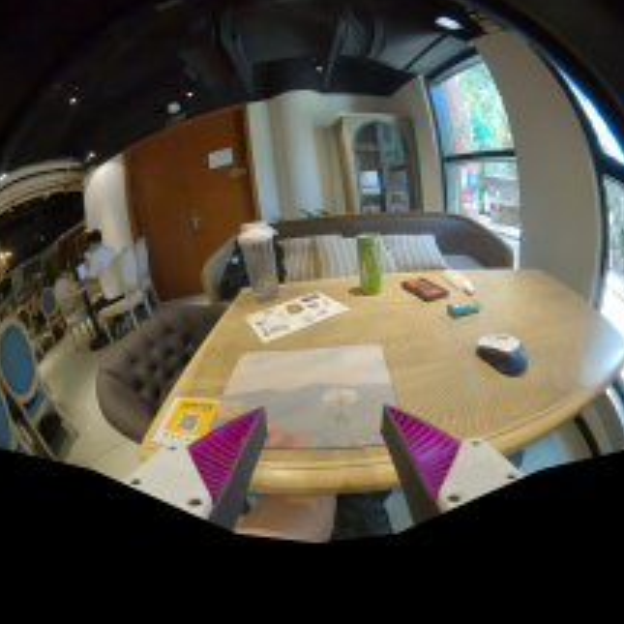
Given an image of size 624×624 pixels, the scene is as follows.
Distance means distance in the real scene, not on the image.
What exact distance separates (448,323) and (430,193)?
7.967 ft

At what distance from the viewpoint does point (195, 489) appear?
0.07 meters

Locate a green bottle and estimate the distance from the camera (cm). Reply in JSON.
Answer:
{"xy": [370, 265], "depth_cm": 62.3}

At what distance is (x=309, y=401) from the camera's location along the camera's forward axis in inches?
13.60

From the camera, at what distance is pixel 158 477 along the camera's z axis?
6.7cm

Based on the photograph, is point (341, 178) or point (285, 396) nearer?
point (285, 396)

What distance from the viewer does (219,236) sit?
3017mm

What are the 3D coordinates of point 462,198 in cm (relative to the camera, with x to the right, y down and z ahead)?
(146.5, -110.8, 196.9)

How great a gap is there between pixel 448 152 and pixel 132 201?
12.909 feet

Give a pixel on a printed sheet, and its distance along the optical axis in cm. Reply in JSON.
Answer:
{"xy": [294, 317], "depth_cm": 58.9}

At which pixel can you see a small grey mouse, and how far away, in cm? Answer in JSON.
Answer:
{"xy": [503, 352], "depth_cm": 31.7}

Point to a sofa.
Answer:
[384,245]

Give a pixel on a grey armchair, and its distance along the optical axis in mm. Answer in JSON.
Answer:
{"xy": [143, 352], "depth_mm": 689}

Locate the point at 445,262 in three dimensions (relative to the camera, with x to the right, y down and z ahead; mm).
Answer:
(761, -283, 1290)

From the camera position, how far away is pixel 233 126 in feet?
8.11

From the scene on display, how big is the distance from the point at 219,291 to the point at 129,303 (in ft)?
4.36

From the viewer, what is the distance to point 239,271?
1.42 meters

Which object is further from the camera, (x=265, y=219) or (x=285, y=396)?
(x=265, y=219)

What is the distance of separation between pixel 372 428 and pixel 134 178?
13.006 feet

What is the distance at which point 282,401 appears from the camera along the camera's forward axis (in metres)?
0.35

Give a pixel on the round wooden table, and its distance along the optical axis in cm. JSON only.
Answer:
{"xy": [457, 332], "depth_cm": 44.1}

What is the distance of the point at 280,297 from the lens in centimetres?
71.5

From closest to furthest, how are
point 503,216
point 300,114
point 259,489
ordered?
point 259,489
point 503,216
point 300,114
